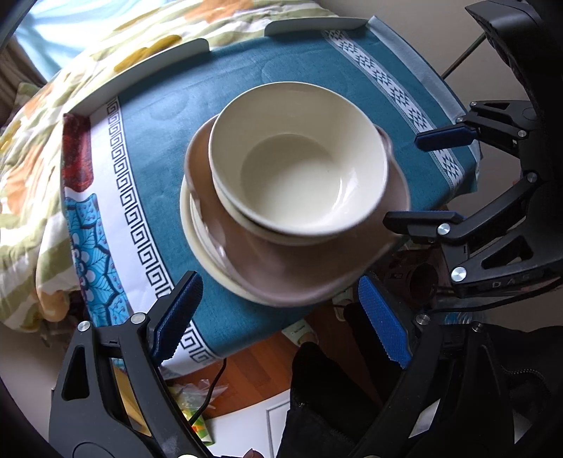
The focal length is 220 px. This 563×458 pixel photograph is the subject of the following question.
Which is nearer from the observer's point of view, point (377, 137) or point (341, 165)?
point (377, 137)

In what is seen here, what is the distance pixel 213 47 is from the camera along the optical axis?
0.900 ft

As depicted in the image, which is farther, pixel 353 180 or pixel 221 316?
pixel 221 316

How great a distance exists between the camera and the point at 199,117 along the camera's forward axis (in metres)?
0.24

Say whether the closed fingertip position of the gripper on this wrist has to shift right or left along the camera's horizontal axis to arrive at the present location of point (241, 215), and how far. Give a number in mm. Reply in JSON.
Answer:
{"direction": "left", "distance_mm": 22}

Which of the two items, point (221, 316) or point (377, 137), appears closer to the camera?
point (377, 137)

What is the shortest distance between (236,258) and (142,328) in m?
0.08

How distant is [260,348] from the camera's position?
0.80 metres

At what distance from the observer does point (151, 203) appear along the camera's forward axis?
0.686 ft

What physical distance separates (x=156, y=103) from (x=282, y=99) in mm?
212

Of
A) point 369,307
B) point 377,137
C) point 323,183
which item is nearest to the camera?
point 369,307

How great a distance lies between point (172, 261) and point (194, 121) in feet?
0.56

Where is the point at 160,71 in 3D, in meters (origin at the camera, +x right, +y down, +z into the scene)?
(-0.195, -0.232, 0.252)

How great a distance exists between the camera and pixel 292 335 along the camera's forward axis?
2.663 ft

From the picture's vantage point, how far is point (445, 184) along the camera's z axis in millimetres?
262

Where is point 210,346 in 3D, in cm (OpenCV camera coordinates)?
(-7.1, 13.0, 18.0)

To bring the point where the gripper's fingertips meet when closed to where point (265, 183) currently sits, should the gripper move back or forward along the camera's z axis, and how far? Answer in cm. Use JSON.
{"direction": "forward", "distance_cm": 2.8}

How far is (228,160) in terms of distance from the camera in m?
0.14

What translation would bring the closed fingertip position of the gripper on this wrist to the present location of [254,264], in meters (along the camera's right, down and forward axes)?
(-0.017, -0.003, 0.007)

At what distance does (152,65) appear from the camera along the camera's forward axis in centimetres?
23.4

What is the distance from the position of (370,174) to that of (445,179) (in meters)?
0.23

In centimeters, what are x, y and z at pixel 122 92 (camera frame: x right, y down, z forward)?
(-25.8, -20.0, 23.6)

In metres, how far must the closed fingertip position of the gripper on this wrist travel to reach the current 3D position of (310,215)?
0.05

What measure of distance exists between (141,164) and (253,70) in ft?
0.68

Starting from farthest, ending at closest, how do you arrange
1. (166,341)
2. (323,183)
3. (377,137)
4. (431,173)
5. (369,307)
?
1. (431,173)
2. (323,183)
3. (377,137)
4. (369,307)
5. (166,341)

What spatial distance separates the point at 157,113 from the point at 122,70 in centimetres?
53.2

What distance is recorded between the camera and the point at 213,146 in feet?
0.39
